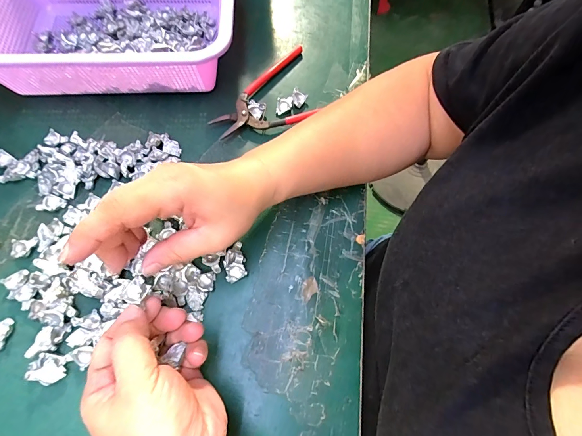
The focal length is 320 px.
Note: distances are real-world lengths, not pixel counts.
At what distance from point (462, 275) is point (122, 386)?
0.651 ft

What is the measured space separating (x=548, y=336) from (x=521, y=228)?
0.054 m

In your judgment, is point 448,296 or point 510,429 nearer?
point 510,429

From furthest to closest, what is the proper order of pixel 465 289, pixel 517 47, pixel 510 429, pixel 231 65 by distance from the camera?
pixel 231 65, pixel 517 47, pixel 465 289, pixel 510 429

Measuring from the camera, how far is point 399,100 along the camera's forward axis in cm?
27.6

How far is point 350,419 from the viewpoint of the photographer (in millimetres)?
245

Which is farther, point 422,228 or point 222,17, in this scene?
point 222,17

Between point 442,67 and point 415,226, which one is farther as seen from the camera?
point 442,67

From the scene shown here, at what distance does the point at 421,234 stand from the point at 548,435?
0.380 feet

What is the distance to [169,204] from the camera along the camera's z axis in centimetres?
19.0

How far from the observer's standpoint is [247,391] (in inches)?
9.83

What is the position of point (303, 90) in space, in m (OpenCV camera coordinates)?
(0.014, -0.145, 0.360)

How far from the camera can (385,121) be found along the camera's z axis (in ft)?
0.883

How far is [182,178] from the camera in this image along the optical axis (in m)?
0.194

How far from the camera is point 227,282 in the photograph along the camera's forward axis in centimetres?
27.9

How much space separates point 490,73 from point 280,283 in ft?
0.742

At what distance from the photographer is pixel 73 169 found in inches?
11.96

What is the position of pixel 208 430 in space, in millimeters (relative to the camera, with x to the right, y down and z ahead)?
(-49, 126, 187)

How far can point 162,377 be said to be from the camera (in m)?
0.180

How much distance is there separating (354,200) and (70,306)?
26.7 cm

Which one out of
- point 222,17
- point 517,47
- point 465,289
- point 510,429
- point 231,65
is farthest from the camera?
point 231,65

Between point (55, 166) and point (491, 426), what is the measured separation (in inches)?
15.20

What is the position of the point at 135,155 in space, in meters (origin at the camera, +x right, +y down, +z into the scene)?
(-0.155, -0.063, 0.316)
